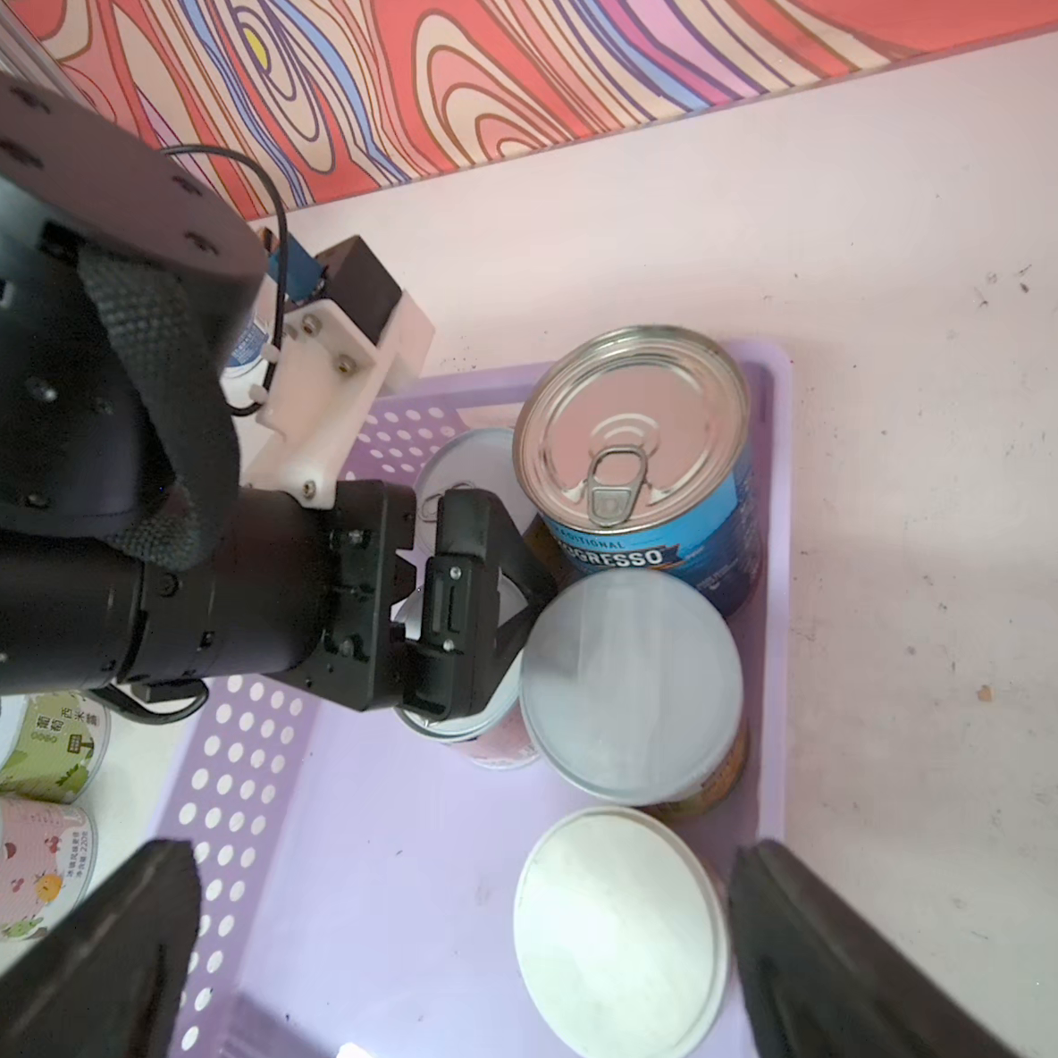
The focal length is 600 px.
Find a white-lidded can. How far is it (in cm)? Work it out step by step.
Pixel: (630, 672)
Opposite edges: (522, 703), (742, 688)
Apparent size = √((742 - 522)² + (703 - 688)²) = 221 px
Physical size ≈ 7.7 cm
Depth = focal length × physical size / apparent size = 600 × 7.7 / 221 = 20.9 cm
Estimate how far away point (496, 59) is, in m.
0.51
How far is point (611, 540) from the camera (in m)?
0.21
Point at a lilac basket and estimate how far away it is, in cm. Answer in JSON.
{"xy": [362, 843], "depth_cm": 31.7}
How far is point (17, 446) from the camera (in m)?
0.11
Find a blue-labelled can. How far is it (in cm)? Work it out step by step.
Pixel: (636, 418)
Opposite edges: (624, 329), (642, 566)
Apparent size = √((642 - 624)² + (566 - 329)²) = 238 px
Physical size ≈ 9.1 cm
Depth = focal length × physical size / apparent size = 600 × 9.1 / 238 = 22.9 cm
